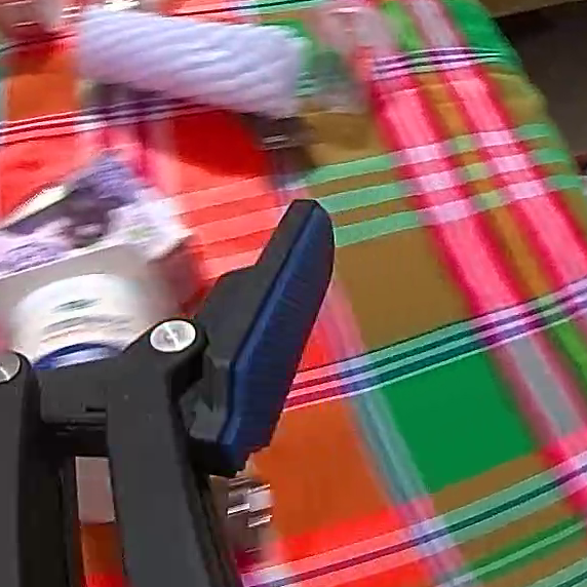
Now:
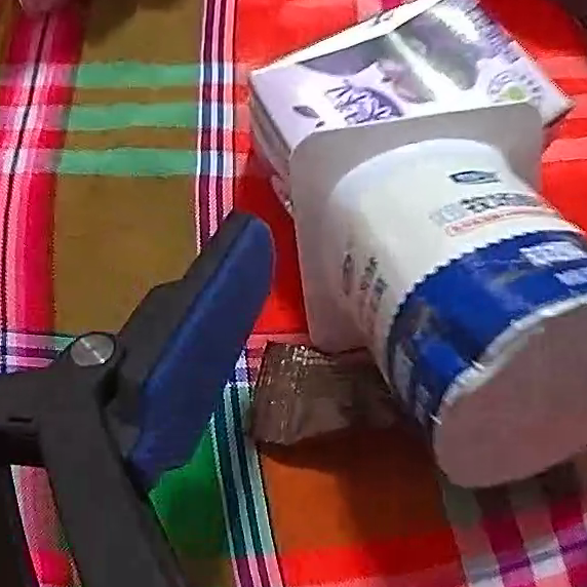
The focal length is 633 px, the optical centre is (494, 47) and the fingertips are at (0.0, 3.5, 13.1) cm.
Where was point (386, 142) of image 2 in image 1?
[37, 283]
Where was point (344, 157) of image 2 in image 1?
[11, 296]
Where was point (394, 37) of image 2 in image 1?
[68, 199]
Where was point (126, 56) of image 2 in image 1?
out of view
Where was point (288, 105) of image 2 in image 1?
out of view
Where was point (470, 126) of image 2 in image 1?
[94, 265]
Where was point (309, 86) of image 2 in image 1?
[3, 248]
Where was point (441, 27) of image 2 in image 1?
[93, 186]
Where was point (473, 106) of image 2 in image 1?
[96, 249]
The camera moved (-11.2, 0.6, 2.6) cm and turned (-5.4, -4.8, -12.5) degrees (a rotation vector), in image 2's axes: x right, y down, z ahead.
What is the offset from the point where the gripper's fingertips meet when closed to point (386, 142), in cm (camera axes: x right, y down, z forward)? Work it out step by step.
Same point in image 1: (37, 283)
Lens distortion: too large to triangulate
Estimated depth ≈ 13.5 cm
Right of the camera = (x - centre x) × depth / focal length = (386 - 494) × 13.5 / 633 = -2.3 cm
Down from the camera = (y - centre y) × depth / focal length = (142 - 47) × 13.5 / 633 = 2.0 cm
From the fingertips = (right, down, depth) - fingertips = (-2.3, 2.0, 13.5) - (0.0, 3.5, 13.1) = (-2.3, -1.5, 0.4) cm
Would the fingertips close on that exact spot? maybe
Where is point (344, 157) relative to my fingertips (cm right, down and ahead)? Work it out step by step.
Same point in image 1: (11, 296)
Lens distortion: too large to triangulate
Estimated depth ≈ 12.9 cm
Right of the camera = (x - centre x) × depth / focal length = (344 - 494) × 12.9 / 633 = -3.1 cm
Down from the camera = (y - centre y) × depth / focal length = (157 - 47) × 12.9 / 633 = 2.2 cm
From the fingertips = (right, down, depth) - fingertips = (-3.1, 2.2, 12.9) - (0.0, 3.5, 13.1) = (-3.1, -1.3, -0.2) cm
Would the fingertips close on that exact spot? maybe
